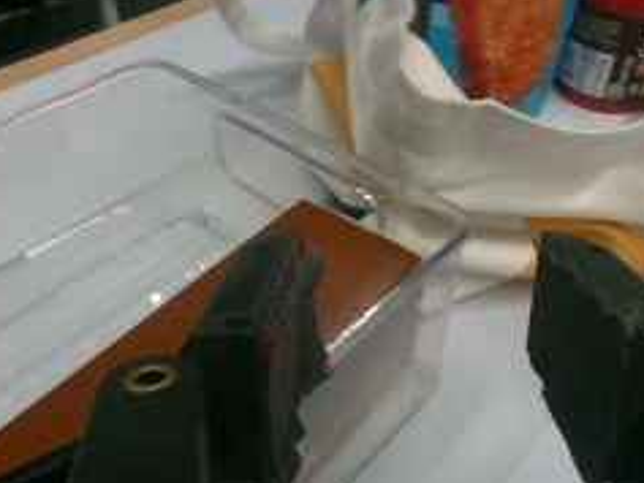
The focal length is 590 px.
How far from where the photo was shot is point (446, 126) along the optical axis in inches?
7.14

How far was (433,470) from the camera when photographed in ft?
0.62

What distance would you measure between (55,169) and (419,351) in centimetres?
17.4

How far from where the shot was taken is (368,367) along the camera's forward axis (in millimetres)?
158

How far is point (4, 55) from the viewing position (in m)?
1.85

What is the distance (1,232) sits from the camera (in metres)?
0.29

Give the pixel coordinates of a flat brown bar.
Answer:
(335,261)

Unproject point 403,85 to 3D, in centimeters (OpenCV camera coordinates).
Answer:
(2.5, -4.8, 18.2)

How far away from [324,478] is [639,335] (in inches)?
5.44

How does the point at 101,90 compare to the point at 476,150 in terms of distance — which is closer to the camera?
the point at 476,150

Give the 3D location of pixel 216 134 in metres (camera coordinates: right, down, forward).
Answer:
(-0.041, -0.042, 0.239)

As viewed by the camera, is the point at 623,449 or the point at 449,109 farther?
the point at 449,109

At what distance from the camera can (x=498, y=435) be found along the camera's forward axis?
19.7 cm

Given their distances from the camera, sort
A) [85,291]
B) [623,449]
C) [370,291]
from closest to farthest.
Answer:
[623,449] → [370,291] → [85,291]

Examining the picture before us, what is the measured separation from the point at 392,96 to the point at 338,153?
2.5cm

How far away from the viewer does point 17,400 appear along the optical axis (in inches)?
8.65

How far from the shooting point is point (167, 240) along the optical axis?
280mm

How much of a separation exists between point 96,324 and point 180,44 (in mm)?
256
